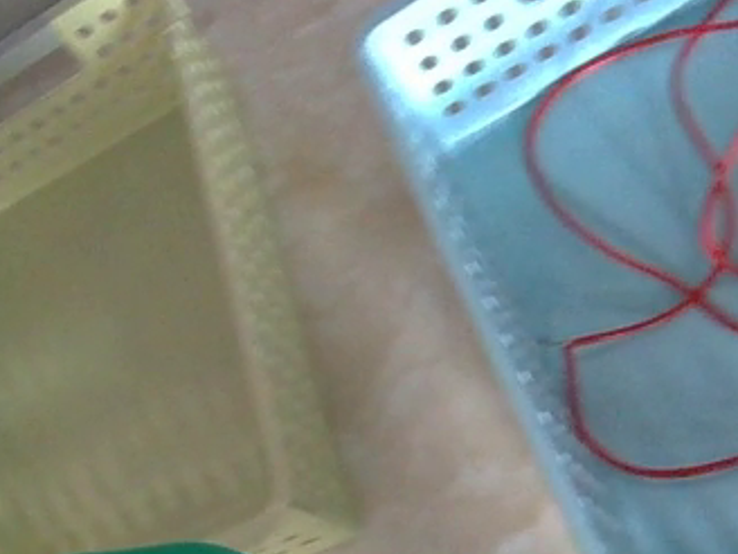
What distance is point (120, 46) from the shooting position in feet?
1.50

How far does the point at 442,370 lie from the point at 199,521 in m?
0.13

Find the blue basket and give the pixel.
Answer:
(491, 298)

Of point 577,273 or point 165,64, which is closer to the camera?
point 577,273

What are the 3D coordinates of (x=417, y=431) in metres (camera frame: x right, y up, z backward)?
(0.020, -0.064, -0.367)

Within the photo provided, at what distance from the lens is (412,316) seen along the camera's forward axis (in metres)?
0.39

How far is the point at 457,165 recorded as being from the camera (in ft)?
1.34

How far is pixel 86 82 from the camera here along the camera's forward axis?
18.50 inches

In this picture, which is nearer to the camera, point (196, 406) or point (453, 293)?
point (453, 293)

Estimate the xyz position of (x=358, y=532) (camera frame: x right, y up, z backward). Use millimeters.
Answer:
(-4, -105, -358)

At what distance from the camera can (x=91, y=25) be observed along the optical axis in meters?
0.45

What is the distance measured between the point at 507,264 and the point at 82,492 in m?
0.23

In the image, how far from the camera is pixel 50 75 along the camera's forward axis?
461 mm

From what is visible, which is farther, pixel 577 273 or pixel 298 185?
pixel 298 185

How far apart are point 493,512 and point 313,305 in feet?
0.42

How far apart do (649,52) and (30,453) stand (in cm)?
35.0

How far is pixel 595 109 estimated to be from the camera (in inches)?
15.45

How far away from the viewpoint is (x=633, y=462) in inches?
12.78
